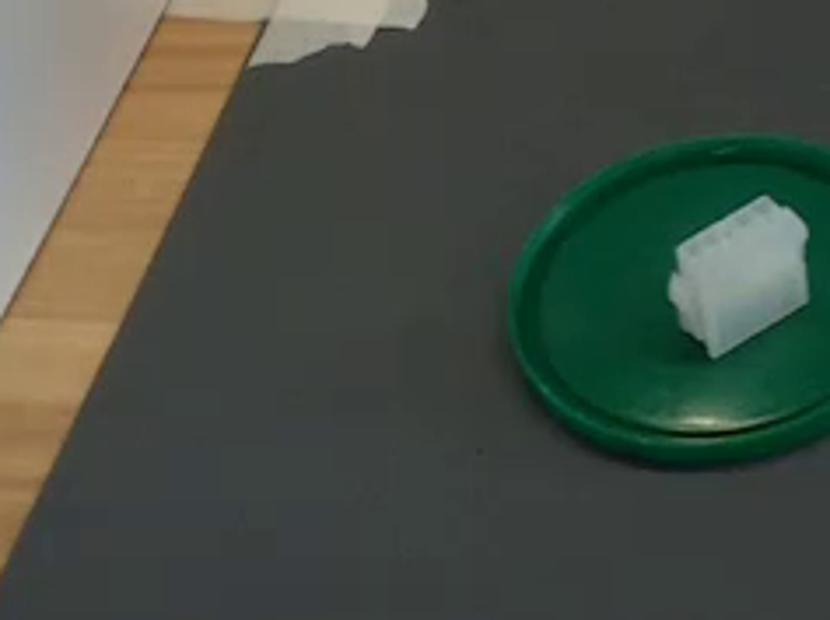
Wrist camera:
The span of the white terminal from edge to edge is 31 mm.
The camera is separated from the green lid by 437 mm.
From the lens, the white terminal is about 425 mm away.
